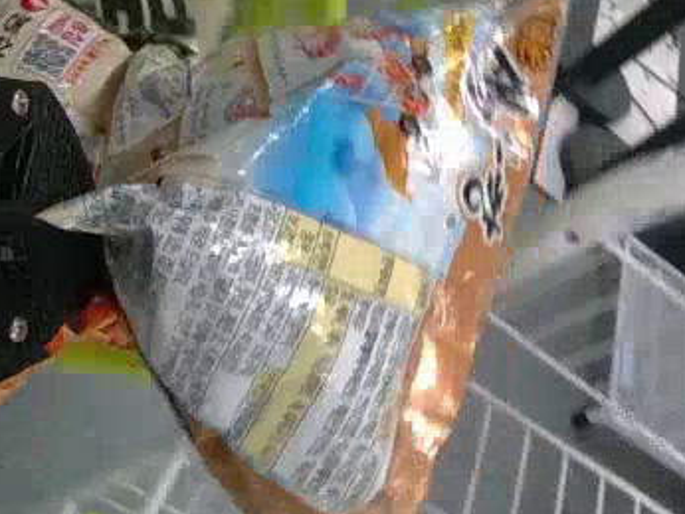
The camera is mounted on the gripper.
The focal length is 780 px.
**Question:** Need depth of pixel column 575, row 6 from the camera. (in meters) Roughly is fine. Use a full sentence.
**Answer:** The distance from the camera to pixel column 575, row 6 is 2.52 m.

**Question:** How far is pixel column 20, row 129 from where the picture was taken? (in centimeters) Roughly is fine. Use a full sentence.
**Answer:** From where the picture was taken, pixel column 20, row 129 is about 15 cm away.

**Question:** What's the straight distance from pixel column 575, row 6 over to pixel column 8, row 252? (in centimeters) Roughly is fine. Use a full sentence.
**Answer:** Measured point to point, pixel column 575, row 6 and pixel column 8, row 252 are 265 cm apart.

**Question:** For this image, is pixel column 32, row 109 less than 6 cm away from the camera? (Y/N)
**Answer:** N

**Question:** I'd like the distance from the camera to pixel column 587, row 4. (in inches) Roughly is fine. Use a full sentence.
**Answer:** Pixel column 587, row 4 is at a depth of 101 in.

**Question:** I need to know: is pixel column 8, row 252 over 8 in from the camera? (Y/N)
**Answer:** N

